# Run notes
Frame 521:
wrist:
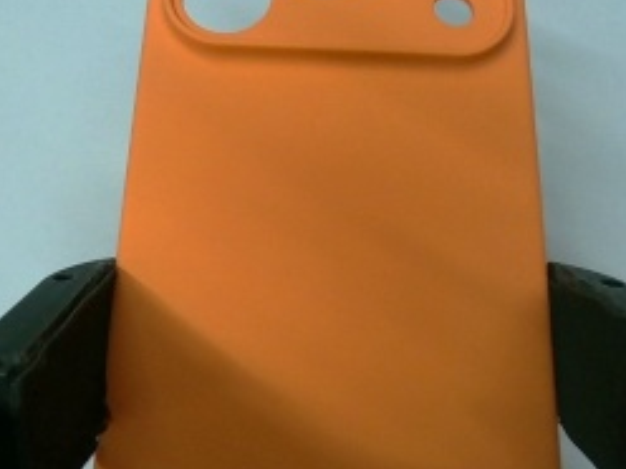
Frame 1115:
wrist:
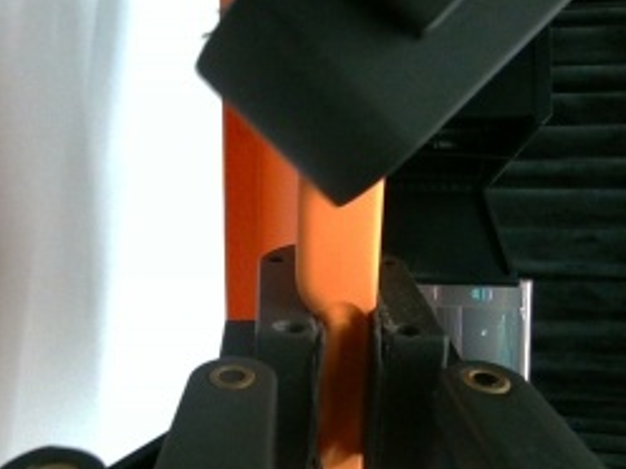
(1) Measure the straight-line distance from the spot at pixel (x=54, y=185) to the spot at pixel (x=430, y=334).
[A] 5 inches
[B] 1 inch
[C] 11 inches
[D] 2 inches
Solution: [A]
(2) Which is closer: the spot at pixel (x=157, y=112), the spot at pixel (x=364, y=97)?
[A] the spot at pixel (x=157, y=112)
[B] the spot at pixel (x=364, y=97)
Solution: [B]
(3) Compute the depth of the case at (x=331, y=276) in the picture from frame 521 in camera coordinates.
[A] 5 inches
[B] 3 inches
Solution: [B]
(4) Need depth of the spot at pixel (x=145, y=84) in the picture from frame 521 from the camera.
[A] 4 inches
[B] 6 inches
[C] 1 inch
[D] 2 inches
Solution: [A]
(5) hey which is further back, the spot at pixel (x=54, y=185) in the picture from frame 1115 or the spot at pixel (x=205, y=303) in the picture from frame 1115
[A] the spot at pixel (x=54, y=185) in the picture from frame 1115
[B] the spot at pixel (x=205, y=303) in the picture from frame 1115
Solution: [B]
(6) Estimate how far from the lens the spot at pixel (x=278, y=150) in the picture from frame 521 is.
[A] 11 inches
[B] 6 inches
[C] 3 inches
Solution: [C]
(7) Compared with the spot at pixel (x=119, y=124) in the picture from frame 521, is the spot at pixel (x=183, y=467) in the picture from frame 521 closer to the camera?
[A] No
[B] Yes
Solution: [B]
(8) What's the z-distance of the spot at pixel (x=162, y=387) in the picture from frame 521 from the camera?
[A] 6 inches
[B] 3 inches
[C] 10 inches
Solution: [B]
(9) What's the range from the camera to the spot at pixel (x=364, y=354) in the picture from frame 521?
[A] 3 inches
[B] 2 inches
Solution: [A]
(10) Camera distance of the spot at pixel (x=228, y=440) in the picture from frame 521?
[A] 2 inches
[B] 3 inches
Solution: [B]
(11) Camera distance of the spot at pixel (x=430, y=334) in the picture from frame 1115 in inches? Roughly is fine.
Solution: 3 inches
